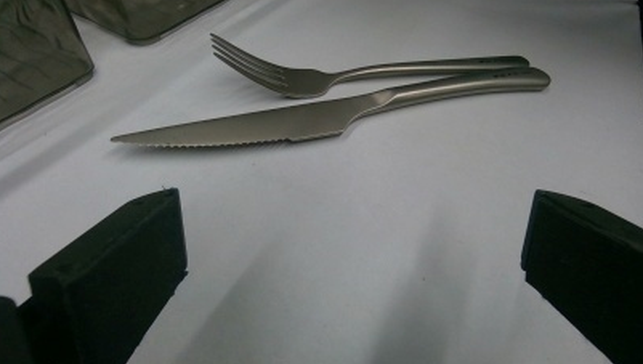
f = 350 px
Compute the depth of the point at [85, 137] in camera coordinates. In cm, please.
15.0 cm.
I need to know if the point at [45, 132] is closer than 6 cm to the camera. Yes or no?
No.
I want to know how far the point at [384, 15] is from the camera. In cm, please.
Approximately 24.1 cm.
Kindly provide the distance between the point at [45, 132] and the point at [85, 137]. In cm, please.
About 1.7 cm apart.
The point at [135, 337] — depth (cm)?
It's about 7.3 cm away.
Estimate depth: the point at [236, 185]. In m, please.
About 0.143 m from the camera.
